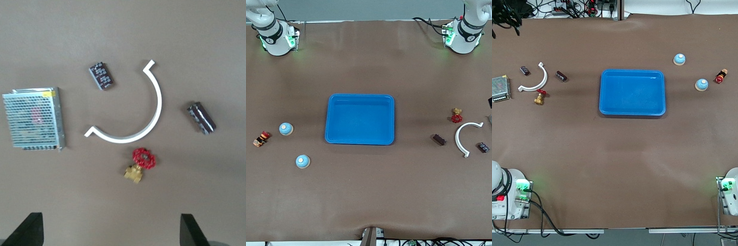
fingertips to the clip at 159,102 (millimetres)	319
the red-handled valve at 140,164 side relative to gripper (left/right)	right
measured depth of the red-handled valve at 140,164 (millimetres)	460
